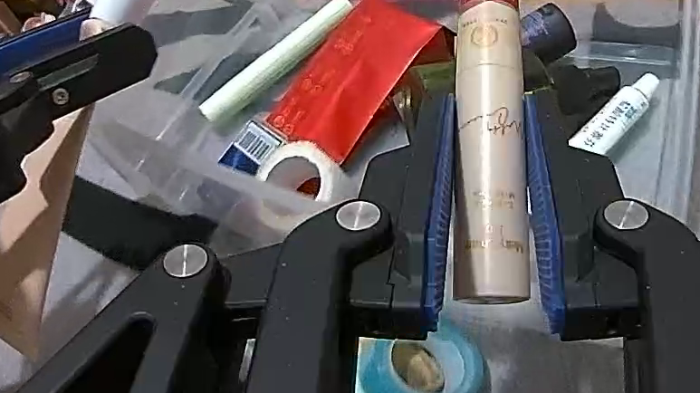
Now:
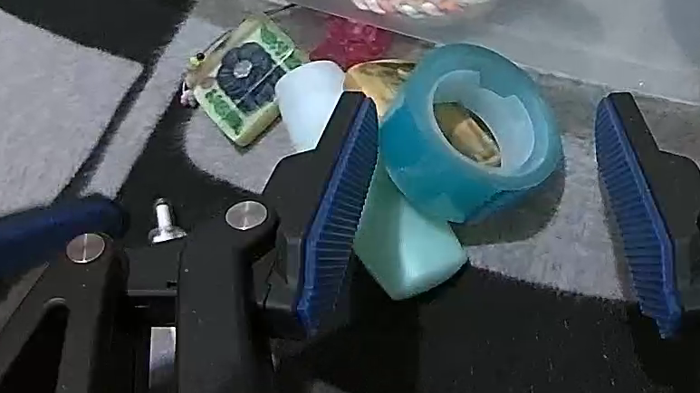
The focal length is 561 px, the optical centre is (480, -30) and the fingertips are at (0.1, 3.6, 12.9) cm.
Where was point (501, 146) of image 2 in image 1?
[444, 372]
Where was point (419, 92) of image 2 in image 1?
[385, 352]
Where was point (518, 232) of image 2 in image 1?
out of view
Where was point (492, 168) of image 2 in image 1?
out of view
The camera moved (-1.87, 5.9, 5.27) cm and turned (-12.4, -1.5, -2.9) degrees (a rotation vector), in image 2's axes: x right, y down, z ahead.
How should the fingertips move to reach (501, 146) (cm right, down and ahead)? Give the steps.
In image 1: (444, 372)
Lens distortion: too large to triangulate
Estimated depth ≈ 12.8 cm
Right of the camera = (x − centre x) × depth ÷ focal length = (501 − 480) × 12.8 ÷ 561 = 0.5 cm
Down from the camera = (y − centre y) × depth ÷ focal length = (146 − (-30)) × 12.8 ÷ 561 = 4.0 cm
Offset = (right, down, depth) − fingertips = (0.5, 4.0, 12.8) − (0.1, 3.6, 12.9) = (0.4, 0.4, -0.1) cm
Between the fingers? yes
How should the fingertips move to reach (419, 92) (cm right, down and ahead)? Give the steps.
In image 1: (385, 352)
Lens distortion: too large to triangulate
Estimated depth ≈ 11.9 cm
Right of the camera = (x − centre x) × depth ÷ focal length = (419 − 480) × 11.9 ÷ 561 = -1.3 cm
Down from the camera = (y − centre y) × depth ÷ focal length = (92 − (-30)) × 11.9 ÷ 561 = 2.6 cm
Offset = (right, down, depth) − fingertips = (-1.3, 2.6, 11.9) − (0.1, 3.6, 12.9) = (-1.4, -1.0, -1.0) cm
Between the fingers? maybe
